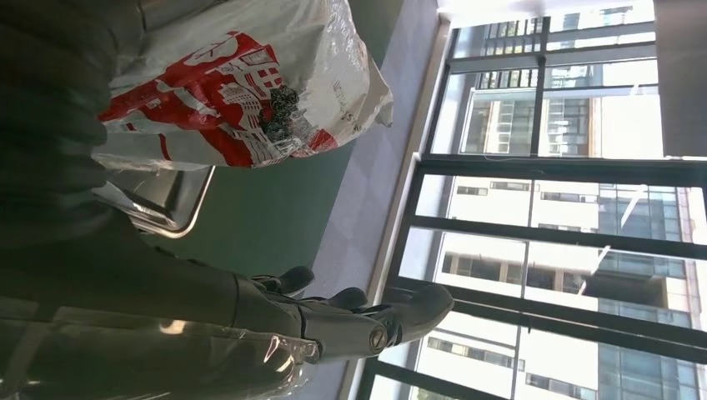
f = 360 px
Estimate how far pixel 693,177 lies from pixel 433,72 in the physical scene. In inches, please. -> Best guess: 73.1 inches.
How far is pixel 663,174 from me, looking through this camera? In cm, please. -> The camera is 227.0 centimeters from pixel 663,174.
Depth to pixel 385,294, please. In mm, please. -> Roughly 2498 millimeters.
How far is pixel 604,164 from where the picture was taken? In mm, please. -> Depth: 2396 millimeters.
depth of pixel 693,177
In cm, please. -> About 220.8 centimeters from the camera.
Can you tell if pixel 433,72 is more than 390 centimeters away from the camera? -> no
